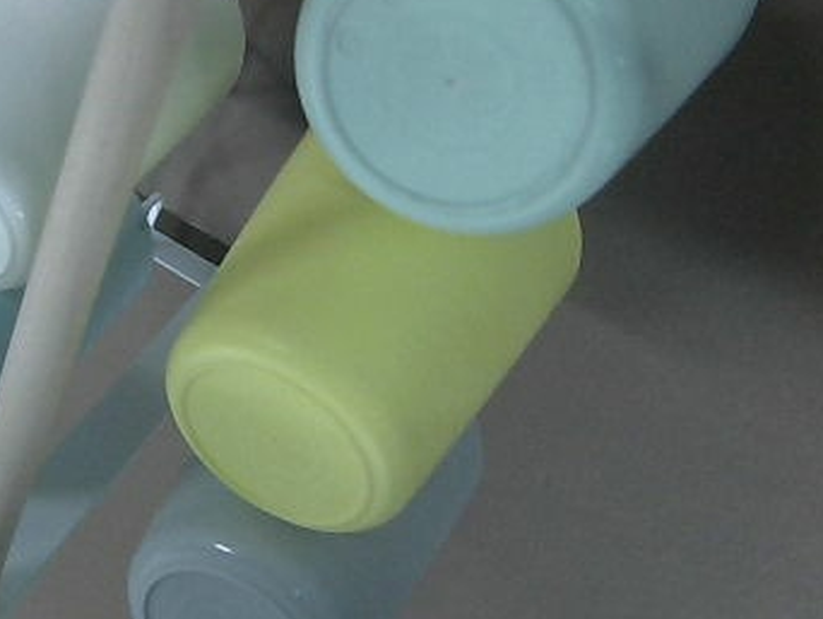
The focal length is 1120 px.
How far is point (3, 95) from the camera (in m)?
0.22
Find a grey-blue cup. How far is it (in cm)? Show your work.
Pixel: (265, 612)
Edges: (192, 465), (403, 605)
Apparent size = √((403 - 192)² + (605 - 465)²) = 253 px
Actual size ≈ 5.9 cm
Distance = focal length × actual size / apparent size = 1120 × 5.9 / 253 = 26.1 cm
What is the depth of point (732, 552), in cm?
38.3
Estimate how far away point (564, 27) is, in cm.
18.2
